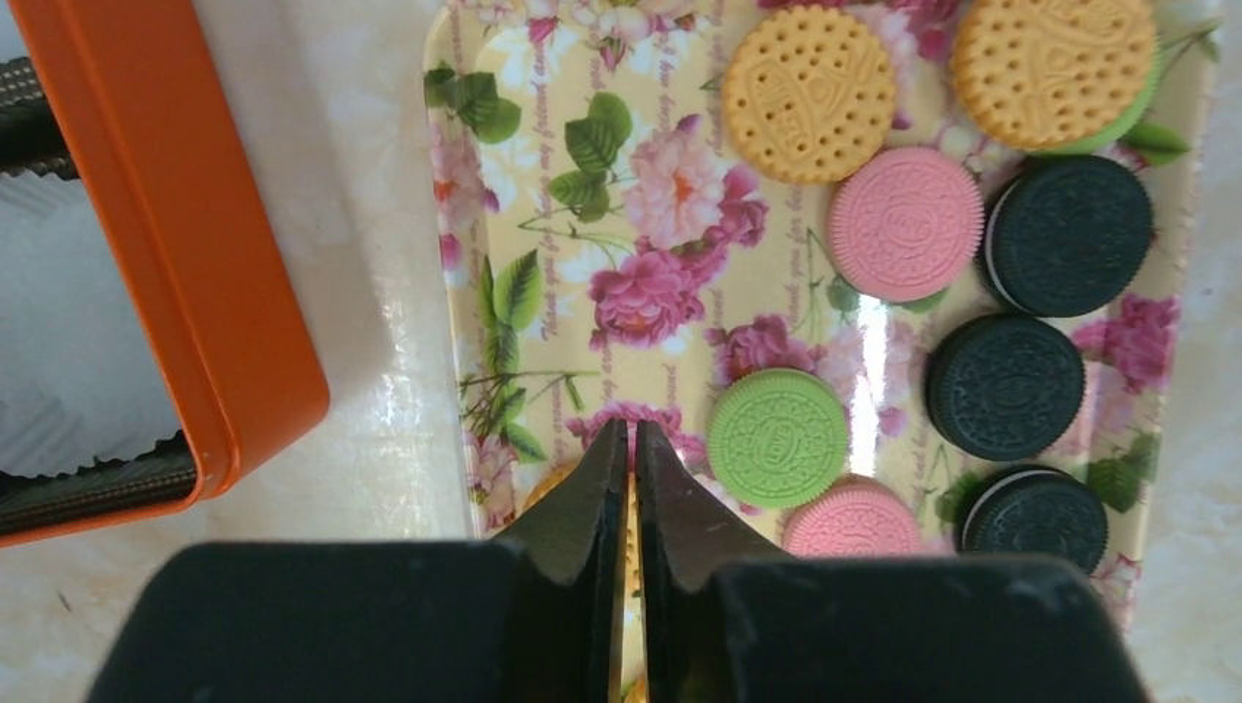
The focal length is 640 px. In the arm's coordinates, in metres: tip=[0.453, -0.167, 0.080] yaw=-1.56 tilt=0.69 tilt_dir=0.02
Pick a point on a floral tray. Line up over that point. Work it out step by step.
Floral tray: pixel (614, 321)
Spot straight below the gripper: (632, 382)
Offset right in the image ≈ -0.006 m
Offset up in the image ≈ 0.020 m
Image right, in the arm's axes = (cos(yaw), sin(yaw)) = (cos(-1.56), sin(-1.56)) = (0.011, -1.000)
Image up, in the arm's axes = (-sin(yaw), cos(yaw)) = (1.000, 0.011)
Move = offset right * image right + offset up * image up = -0.006 * (0.011, -1.000) + 0.020 * (1.000, 0.011) = (0.020, 0.006) m
Goal = tip + move = (0.453, -0.167) + (0.020, 0.006) = (0.473, -0.161) m
Distance to move = sqrt(0.020^2 + 0.006^2) = 0.021 m
Already lined up (within 0.02 m)? 0.021 >= 0.02, so no
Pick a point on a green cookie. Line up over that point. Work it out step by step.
Green cookie: pixel (778, 438)
Spot straight below the gripper: (632, 382)
Offset right in the image ≈ 0.045 m
Offset up in the image ≈ -0.015 m
Image right, in the arm's axes = (cos(yaw), sin(yaw)) = (cos(-1.56), sin(-1.56)) = (0.011, -1.000)
Image up, in the arm's axes = (-sin(yaw), cos(yaw)) = (1.000, 0.011)
Move = offset right * image right + offset up * image up = 0.045 * (0.011, -1.000) + (-0.015) * (1.000, 0.011) = (-0.015, -0.045) m
Goal = tip + move = (0.453, -0.167) + (-0.015, -0.045) = (0.438, -0.212) m
Distance to move = sqrt((-0.015)^2 + (-0.045)^2) = 0.047 m
Already lined up (within 0.02 m)? 0.047 >= 0.02, so no
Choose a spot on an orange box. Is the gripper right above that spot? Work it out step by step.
Orange box: pixel (117, 50)
Spot straight below the gripper: (632, 382)
Offset right in the image ≈ -0.124 m
Offset up in the image ≈ 0.089 m
Image right, in the arm's axes = (cos(yaw), sin(yaw)) = (cos(-1.56), sin(-1.56)) = (0.011, -1.000)
Image up, in the arm's axes = (-sin(yaw), cos(yaw)) = (1.000, 0.011)
Move = offset right * image right + offset up * image up = -0.124 * (0.011, -1.000) + 0.089 * (1.000, 0.011) = (0.088, 0.125) m
Goal = tip + move = (0.453, -0.167) + (0.088, 0.125) = (0.541, -0.042) m
Distance to move = sqrt(0.088^2 + 0.125^2) = 0.153 m
Lined up (within 0.02 m)? 0.153 >= 0.02, so no
